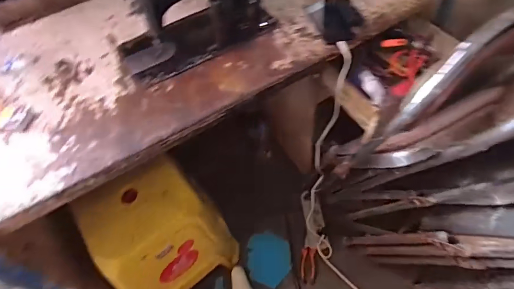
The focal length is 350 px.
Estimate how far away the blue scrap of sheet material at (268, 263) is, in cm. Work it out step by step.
Endpoints: (269, 231), (269, 288)
Actual span ~ 19.5 cm
Span in the image = 288 - 231 = 57 px
Depth = focal length * actual span / span in the image = 350 * 19.5 / 57 = 119.7 cm
